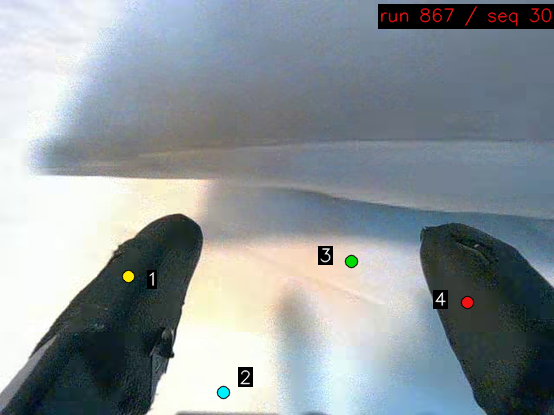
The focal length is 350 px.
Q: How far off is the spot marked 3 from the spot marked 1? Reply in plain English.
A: Around 15.1 centimeters, point to point.
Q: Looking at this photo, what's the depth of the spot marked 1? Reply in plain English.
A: Around 6.9 centimeters.
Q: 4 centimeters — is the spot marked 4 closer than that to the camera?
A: no
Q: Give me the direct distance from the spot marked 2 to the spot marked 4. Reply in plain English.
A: About 15.0 centimeters.
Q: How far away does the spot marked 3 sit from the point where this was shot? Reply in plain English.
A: Estimated at 20.2 centimeters.
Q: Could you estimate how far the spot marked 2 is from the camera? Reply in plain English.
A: It's roughly 18.6 centimeters from the lens.
